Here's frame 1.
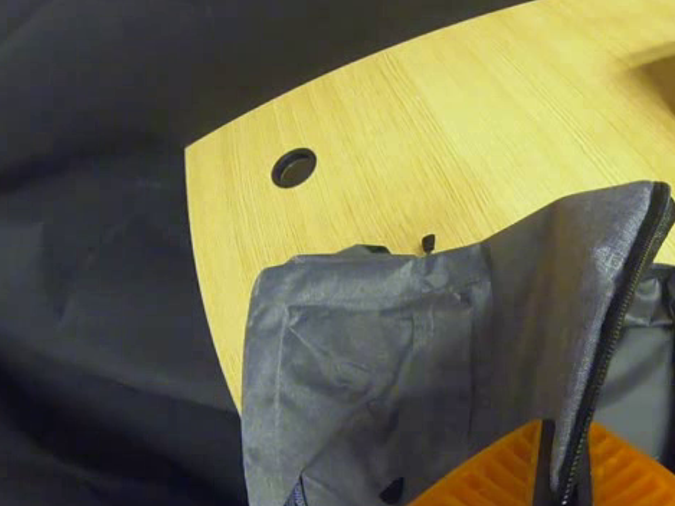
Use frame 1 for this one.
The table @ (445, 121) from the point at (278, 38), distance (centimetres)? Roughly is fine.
24cm.
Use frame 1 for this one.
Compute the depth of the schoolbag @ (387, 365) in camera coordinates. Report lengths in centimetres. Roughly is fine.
36cm.
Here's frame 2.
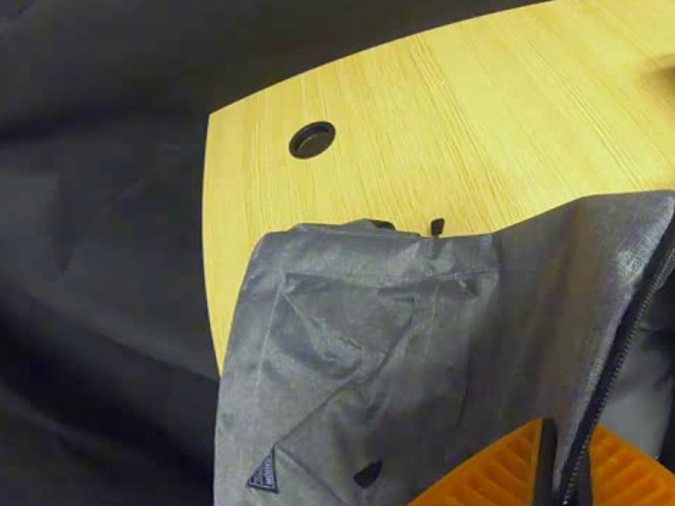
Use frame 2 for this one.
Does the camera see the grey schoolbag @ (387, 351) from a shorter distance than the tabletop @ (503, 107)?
Yes.
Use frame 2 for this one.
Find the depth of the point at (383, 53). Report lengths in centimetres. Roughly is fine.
56cm.
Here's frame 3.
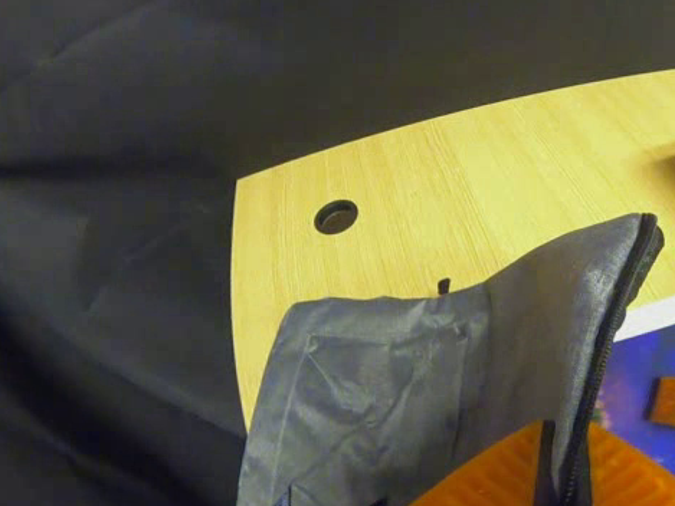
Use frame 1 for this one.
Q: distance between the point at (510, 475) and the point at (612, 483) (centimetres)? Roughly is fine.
3cm.
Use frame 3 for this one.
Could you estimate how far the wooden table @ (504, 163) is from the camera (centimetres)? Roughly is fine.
55cm.
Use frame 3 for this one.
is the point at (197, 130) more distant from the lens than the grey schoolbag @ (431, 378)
Yes.
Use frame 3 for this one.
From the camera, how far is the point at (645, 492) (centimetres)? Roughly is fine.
8cm.
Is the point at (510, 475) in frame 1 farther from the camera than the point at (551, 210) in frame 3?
No.
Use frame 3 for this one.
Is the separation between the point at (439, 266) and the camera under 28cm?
No.
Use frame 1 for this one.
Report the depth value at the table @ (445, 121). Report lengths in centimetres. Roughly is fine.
48cm.
